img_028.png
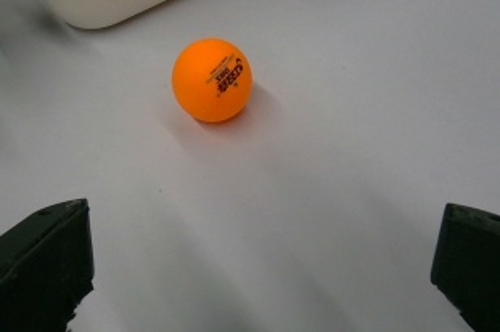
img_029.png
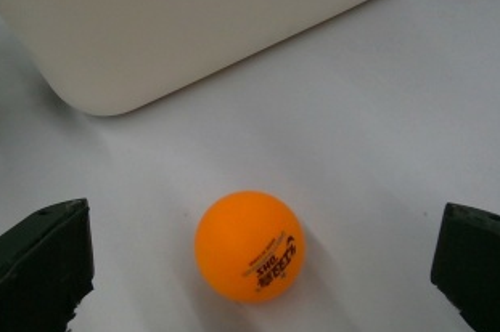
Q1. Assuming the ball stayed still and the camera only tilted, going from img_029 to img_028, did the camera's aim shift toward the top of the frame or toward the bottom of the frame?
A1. toward the bottom of the frame

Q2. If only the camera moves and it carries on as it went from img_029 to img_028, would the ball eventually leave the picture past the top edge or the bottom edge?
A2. the top edge

